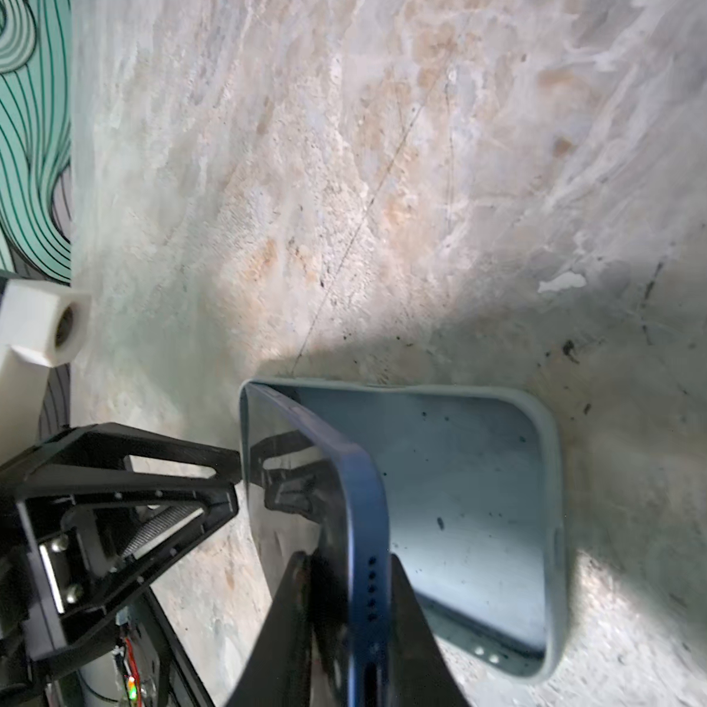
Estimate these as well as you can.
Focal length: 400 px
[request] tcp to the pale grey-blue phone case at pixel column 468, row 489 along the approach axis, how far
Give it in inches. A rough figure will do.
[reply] ~1 inch
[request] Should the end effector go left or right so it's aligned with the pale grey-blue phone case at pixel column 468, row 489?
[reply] Right
